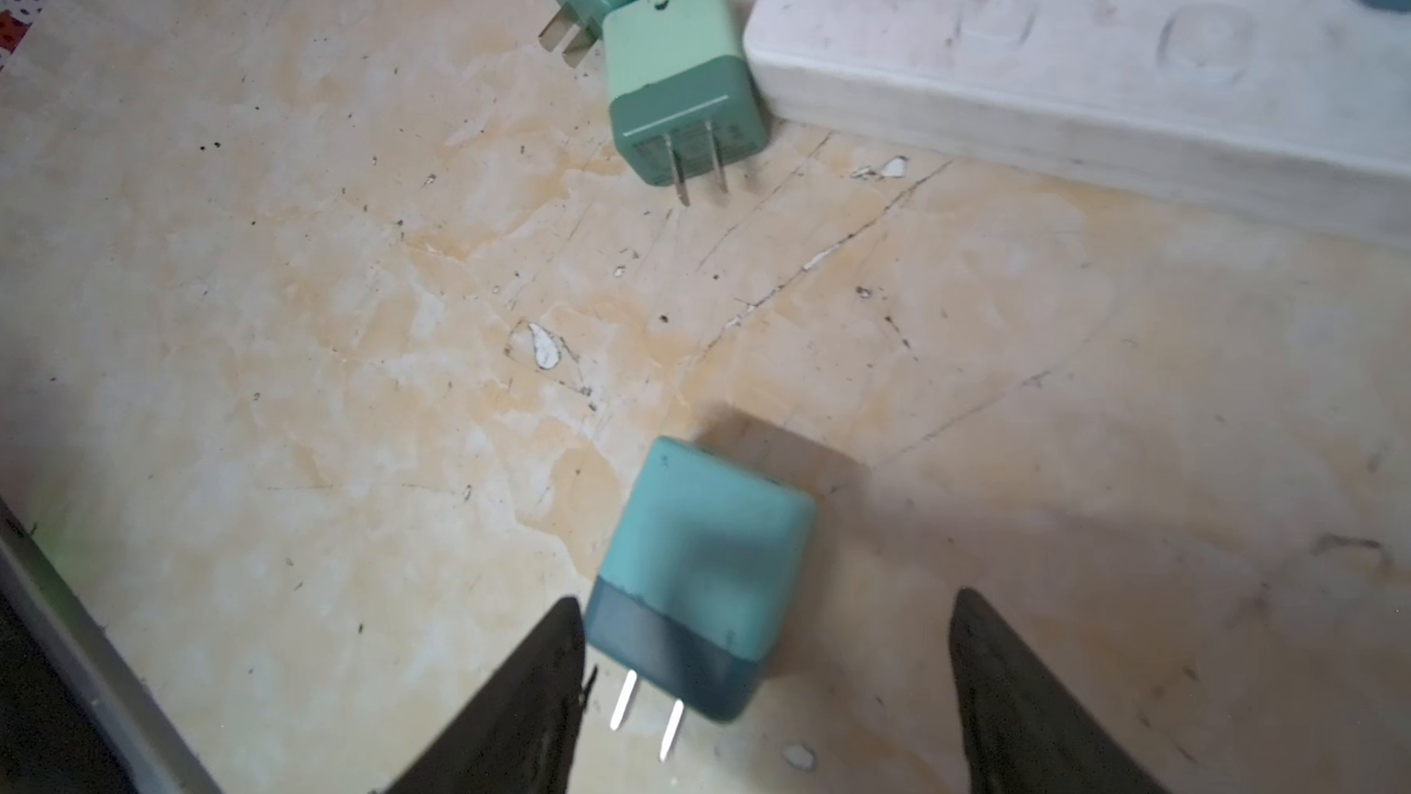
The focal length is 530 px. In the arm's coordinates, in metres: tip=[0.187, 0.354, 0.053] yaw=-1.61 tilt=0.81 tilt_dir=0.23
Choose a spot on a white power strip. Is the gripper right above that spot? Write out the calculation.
White power strip: pixel (1061, 70)
Going straight down, the gripper lands at: (779, 610)
Error right in the picture ≈ 0.067 m
Error up in the picture ≈ 0.105 m
Picture right, in the arm's axes = (cos(yaw), sin(yaw)) = (cos(-1.61), sin(-1.61)) = (-0.039, -0.999)
Picture up, in the arm's axes = (-sin(yaw), cos(yaw)) = (0.999, -0.039)
Move = error right × picture right + error up × picture up = 0.067 × (-0.039, -0.999) + 0.105 × (0.999, -0.039) = (0.102, -0.071) m
Goal = tip + move = (0.187, 0.354) + (0.102, -0.071) = (0.289, 0.283) m
Length of the move = √(0.102² + (-0.071)²) = 0.124 m
Lined up (within 0.02 m)? 0.124 ≥ 0.02, so no
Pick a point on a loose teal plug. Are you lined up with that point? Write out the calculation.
Loose teal plug: pixel (706, 570)
Going straight down, the gripper lands at: (779, 610)
Error right in the picture ≈ -0.015 m
Error up in the picture ≈ 0.007 m
Picture right, in the arm's axes = (cos(yaw), sin(yaw)) = (cos(-1.61), sin(-1.61)) = (-0.039, -0.999)
Picture up, in the arm's axes = (-sin(yaw), cos(yaw)) = (0.999, -0.039)
Move = error right × picture right + error up × picture up = -0.015 × (-0.039, -0.999) + 0.007 × (0.999, -0.039) = (0.008, 0.015) m
Goal = tip + move = (0.187, 0.354) + (0.008, 0.015) = (0.195, 0.369) m
Length of the move = √(0.008² + 0.015²) = 0.017 m
Lined up (within 0.02 m)? 0.017 < 0.02, so yes
